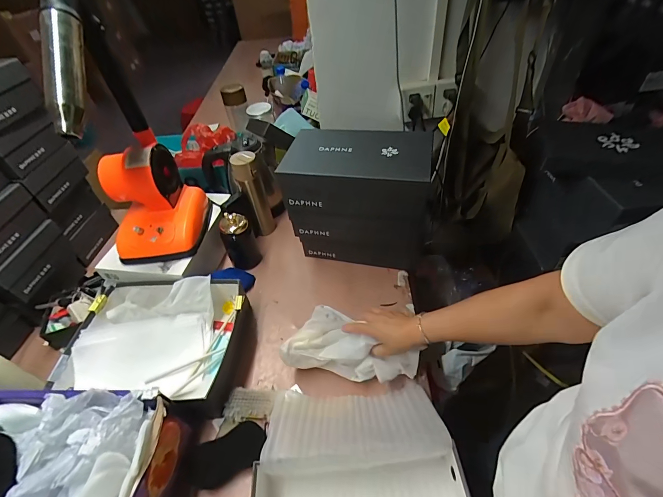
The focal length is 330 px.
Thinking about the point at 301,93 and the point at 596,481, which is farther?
the point at 301,93

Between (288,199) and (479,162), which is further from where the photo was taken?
(479,162)

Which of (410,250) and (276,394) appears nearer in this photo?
(276,394)

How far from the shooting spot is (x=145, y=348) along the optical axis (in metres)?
0.684

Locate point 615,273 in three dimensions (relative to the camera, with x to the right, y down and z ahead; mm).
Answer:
(232, 20, 268)

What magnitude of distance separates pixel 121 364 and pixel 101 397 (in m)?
0.197

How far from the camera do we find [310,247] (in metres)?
0.836

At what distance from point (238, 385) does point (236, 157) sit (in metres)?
0.511

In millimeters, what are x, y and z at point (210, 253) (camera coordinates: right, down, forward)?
(-310, 14, 839)

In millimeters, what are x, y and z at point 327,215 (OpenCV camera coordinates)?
(-8, -70, 700)

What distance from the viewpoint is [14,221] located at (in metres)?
0.708

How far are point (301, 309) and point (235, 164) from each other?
38.4 cm

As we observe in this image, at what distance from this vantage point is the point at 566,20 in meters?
0.712

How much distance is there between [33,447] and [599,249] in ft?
2.400

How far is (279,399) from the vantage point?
60.0cm

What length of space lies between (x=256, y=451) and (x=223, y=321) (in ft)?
0.944

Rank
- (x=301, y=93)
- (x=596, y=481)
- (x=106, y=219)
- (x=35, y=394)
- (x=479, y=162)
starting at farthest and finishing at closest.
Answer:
1. (x=301, y=93)
2. (x=106, y=219)
3. (x=479, y=162)
4. (x=35, y=394)
5. (x=596, y=481)

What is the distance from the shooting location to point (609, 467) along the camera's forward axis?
0.221 meters

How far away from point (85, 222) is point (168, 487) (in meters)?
0.718

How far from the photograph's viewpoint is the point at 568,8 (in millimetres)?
692

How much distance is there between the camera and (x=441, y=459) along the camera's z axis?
1.676 ft

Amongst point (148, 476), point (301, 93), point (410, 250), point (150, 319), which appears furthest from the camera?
point (301, 93)

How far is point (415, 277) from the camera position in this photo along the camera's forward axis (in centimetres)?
98.3
